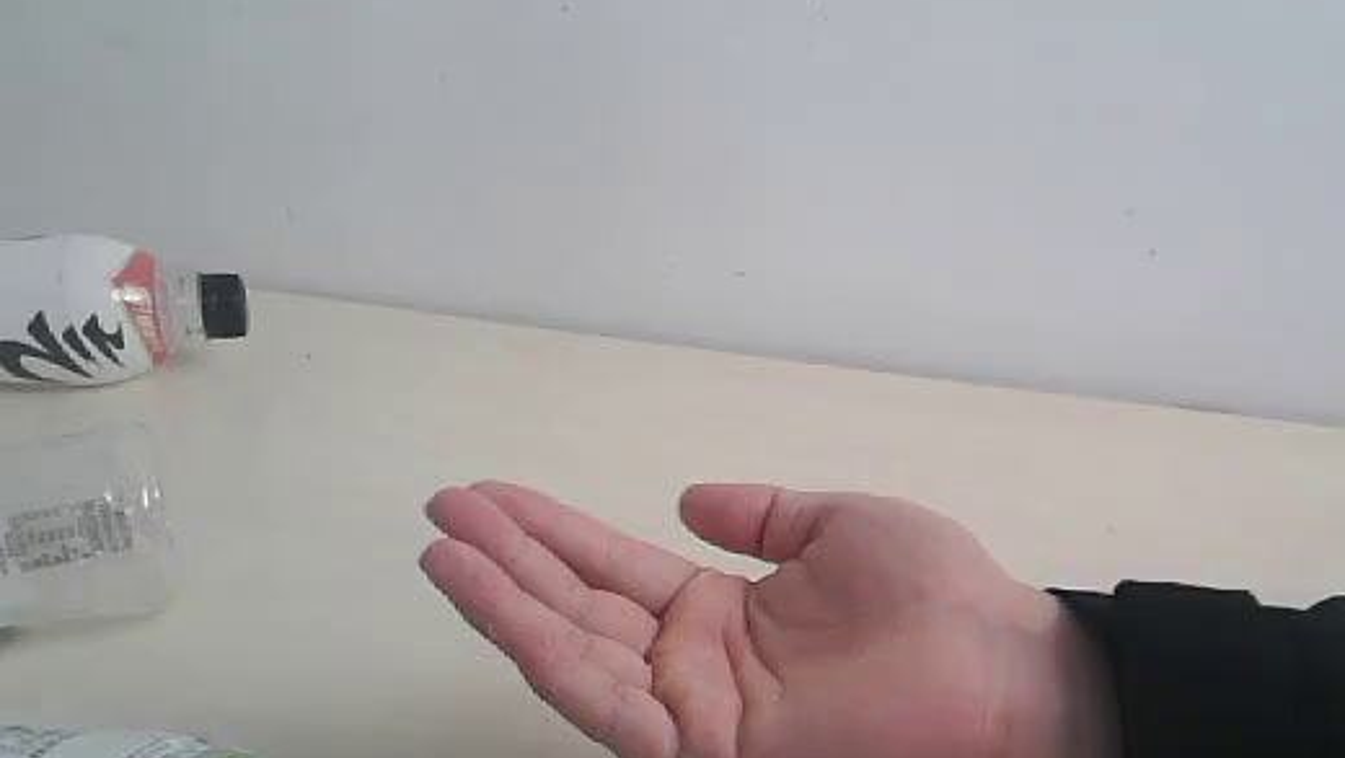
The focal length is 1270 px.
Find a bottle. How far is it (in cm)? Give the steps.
Location: (94, 314)
Edge pixels: (124, 244), (124, 376)
Span in pixels = 376 − 244 = 132 px
True span ≈ 6.2 cm
Depth = focal length × true span / span in pixels = 1270 × 6.2 / 132 = 59.7 cm
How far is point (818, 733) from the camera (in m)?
0.273
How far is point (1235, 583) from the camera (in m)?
0.535
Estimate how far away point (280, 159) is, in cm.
69.7
